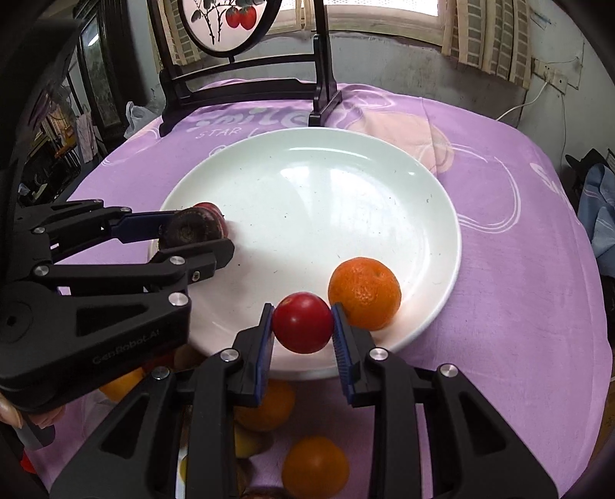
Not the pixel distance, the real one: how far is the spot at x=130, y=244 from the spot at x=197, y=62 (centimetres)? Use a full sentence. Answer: Measured in 3D, the distance from the spot at x=130, y=244 to the spot at x=197, y=62 is 119.6 centimetres.
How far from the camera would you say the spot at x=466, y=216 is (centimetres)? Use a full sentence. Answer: The depth of the spot at x=466, y=216 is 18.4 centimetres.
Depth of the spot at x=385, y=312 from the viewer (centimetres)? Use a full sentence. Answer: From the lens, the spot at x=385, y=312 is about 12.2 centimetres away.
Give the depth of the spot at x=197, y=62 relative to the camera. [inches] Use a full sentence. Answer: From the lens, the spot at x=197, y=62 is about 32.7 inches away.
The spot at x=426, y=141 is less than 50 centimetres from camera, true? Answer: Yes.
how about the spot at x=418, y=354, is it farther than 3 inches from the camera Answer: Yes.
